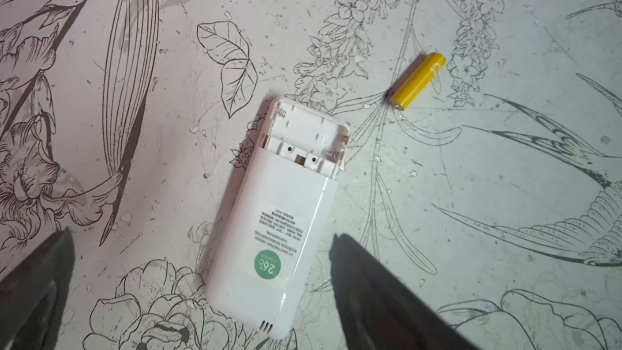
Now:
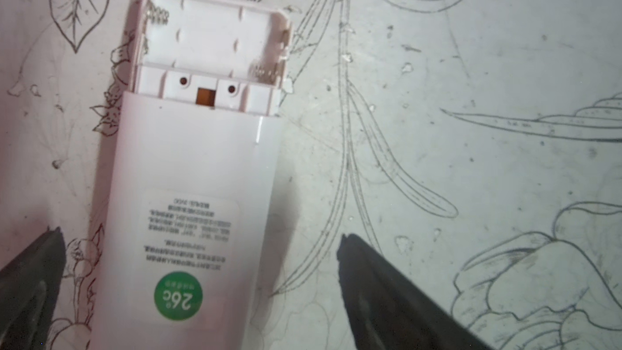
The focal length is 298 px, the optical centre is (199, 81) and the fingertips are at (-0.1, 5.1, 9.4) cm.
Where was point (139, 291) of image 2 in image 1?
[247, 255]
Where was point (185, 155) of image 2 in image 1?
[285, 187]
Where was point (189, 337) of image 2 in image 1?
[269, 291]
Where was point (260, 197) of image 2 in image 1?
[320, 222]
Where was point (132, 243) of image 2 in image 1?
[249, 227]
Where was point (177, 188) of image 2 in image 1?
[278, 203]
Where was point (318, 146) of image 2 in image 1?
[354, 206]
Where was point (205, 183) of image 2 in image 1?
[293, 205]
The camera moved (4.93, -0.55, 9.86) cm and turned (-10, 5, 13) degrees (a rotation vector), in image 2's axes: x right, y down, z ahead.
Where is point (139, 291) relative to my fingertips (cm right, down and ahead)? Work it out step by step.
Match in image 1: (247, 255)
Lens distortion: small
Corrected for the turn = (247, 255) rotated by (10, -5, -13) degrees = (247, 179)
Parallax in y = 179 - 291 = -112 px
Pixels from centre = 179 - 81 = 98 px
Depth = (focal length * move down - pixels from centre * move ahead) / parallax = (298 * (-0.55) - 98 * 9.86) / (-112) = (-163.9 - 966.28) / (-112) = -1130.18 / (-112) = 10.1 cm
Right of the camera ~ -2.0 cm
Down from the camera ~ 6.6 cm
Offset = (right, down, depth) - fingertips = (-2.0, 6.6, 10.1) - (-0.1, 5.1, 9.4) = (-1.9, 1.5, 0.7) cm
Would the fingertips close on that exact spot? maybe
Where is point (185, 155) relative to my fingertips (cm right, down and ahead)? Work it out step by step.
Match in image 1: (285, 187)
Lens distortion: small
Corrected for the turn = (285, 187) rotated by (10, -5, -13) degrees = (269, 112)
Parallax in x = 269 - 185 = 84 px
Pixels from centre = 269 - 199 = 70 px
Depth = (focal length * move right - pixels from centre * move ahead) / parallax = (298 * 4.93 - 70 * 9.86) / 84 = (1469.14 - 690.2) / 84 = 778.94 / 84 = 9.3 cm
Right of the camera ~ -0.5 cm
Down from the camera ~ 2.1 cm
Offset = (right, down, depth) - fingertips = (-0.5, 2.1, 9.3) - (-0.1, 5.1, 9.4) = (-0.4, -3.0, -0.1) cm
Would the fingertips close on that exact spot? no
